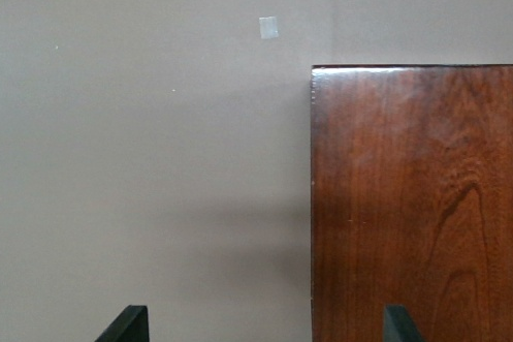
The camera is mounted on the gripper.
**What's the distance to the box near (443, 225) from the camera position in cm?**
Approximately 39.5 cm.

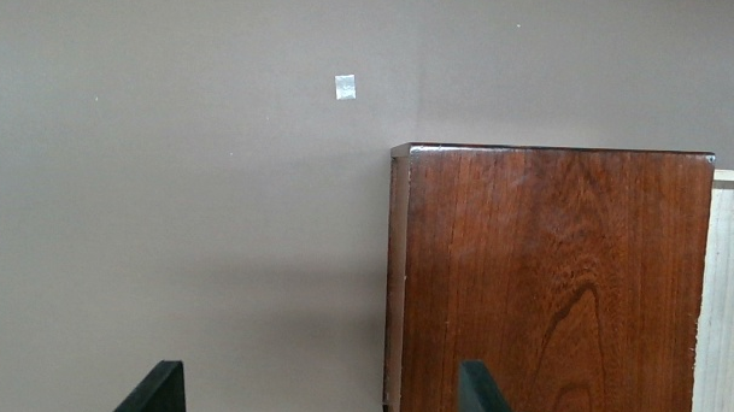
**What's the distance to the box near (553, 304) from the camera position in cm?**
Approximately 39.4 cm.

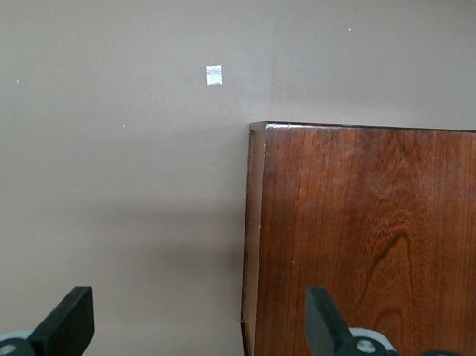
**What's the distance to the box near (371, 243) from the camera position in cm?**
Approximately 39.3 cm.

